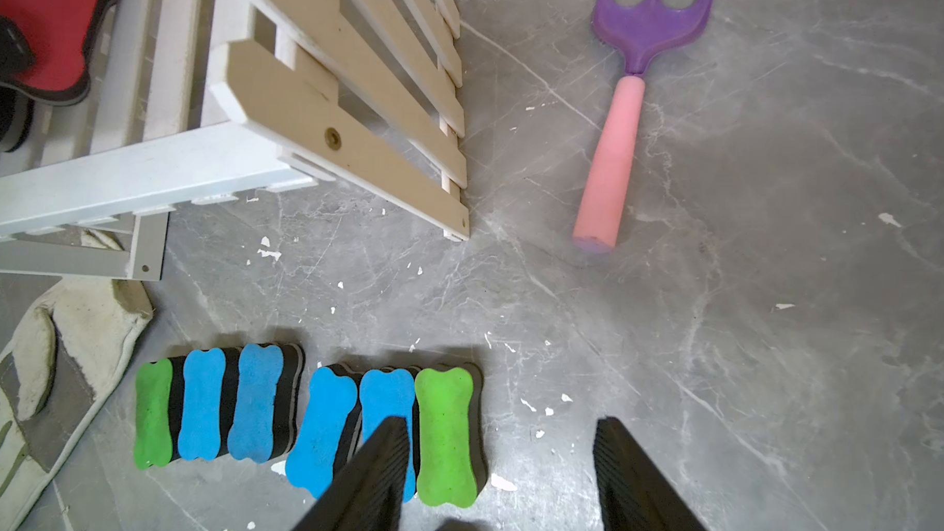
Input: In which direction and by how much should the end effector translate sideways to align with the green eraser @ <448, 482> in meters? Return JSON. Use signs: + is right.
Output: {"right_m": -0.028}
Input: Euclidean distance, fingertips → the purple garden fork in meters? Return JSON.
Output: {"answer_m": 0.242}
Input: So how far away from us is the green eraser @ <448, 482> in this picture in meters? Return JSON.
Output: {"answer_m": 0.200}
Input: Per the end effector's camera, does it need to go up or down to point at the green eraser @ <448, 482>? Return JSON.
Output: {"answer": "down"}
